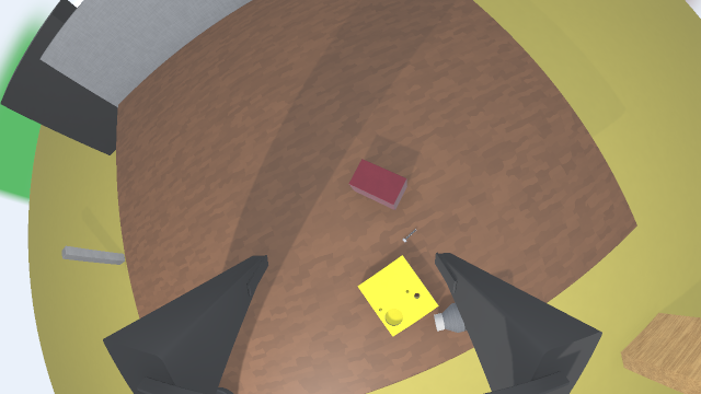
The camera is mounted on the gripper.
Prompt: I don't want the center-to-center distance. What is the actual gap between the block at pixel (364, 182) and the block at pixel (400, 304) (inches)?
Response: Roughly 3.3 inches

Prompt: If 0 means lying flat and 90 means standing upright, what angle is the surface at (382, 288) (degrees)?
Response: Roughly 0 degrees

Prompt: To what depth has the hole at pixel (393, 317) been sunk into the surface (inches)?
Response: Roughly 0.4 inches

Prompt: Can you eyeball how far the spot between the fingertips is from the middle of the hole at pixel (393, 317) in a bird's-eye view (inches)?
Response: Roughly 3.9 inches

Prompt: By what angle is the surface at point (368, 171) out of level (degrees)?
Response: Roughly 0 degrees

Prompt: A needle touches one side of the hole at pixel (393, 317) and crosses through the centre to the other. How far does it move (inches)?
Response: Roughly 1.2 inches

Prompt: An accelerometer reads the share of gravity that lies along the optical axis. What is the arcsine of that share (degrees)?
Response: Roughly 72 degrees

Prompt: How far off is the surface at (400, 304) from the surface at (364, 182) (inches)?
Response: Roughly 8.7 inches

